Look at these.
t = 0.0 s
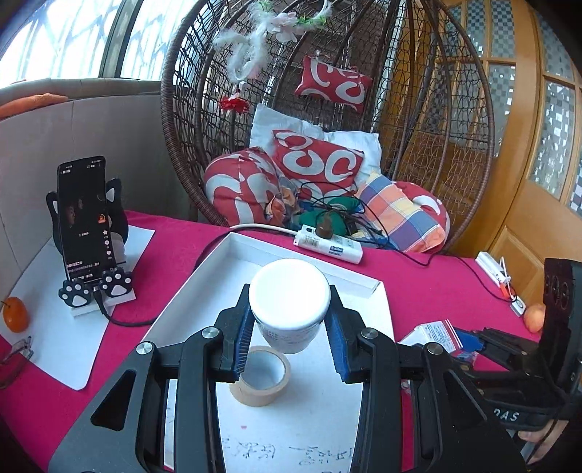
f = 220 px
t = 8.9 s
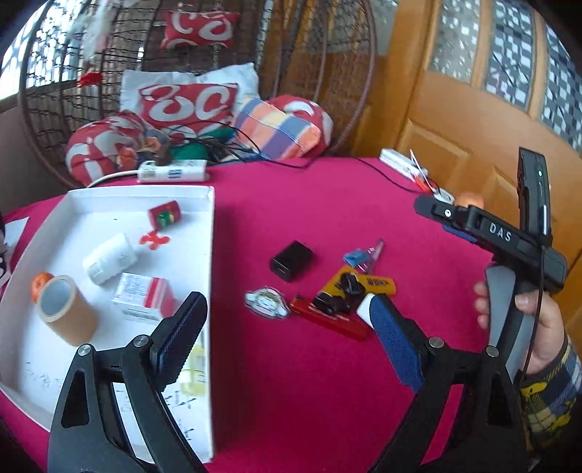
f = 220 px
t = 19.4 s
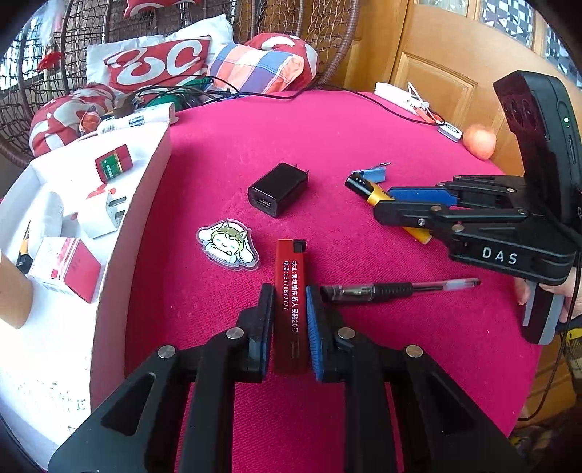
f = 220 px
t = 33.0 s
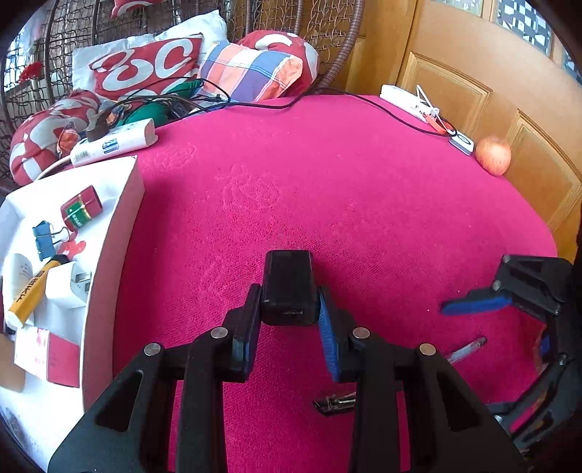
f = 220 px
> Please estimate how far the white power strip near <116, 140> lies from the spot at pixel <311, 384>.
12.6 inches
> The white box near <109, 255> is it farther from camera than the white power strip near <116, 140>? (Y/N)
N
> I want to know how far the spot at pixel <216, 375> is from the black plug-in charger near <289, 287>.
2.3 inches
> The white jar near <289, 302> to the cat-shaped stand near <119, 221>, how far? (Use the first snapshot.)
11.5 inches
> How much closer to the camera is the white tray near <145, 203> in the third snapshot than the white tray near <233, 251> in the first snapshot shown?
8.0 inches
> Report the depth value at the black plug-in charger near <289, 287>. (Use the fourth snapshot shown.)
4.3 inches
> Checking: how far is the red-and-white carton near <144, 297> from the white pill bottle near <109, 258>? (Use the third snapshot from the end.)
2.7 inches
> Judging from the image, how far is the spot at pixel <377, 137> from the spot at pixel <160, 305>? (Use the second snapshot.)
31.1 inches
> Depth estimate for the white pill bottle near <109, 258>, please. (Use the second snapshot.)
6.8 inches
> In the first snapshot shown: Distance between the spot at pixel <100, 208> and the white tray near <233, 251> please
8.4 inches
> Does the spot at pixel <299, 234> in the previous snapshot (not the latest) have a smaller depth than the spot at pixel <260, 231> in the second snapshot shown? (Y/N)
Y
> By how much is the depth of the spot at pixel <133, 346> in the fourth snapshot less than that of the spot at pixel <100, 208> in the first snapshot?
3.9 inches
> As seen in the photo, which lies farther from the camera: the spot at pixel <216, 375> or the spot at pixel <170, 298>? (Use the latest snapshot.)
The spot at pixel <170, 298>
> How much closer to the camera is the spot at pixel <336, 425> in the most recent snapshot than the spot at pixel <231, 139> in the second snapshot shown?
21.9 inches
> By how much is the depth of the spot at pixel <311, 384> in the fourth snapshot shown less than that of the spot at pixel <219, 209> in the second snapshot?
8.5 inches
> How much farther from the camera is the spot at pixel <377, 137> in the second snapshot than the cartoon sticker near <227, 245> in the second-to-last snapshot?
21.7 inches
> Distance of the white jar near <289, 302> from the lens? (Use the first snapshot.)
3.6 inches
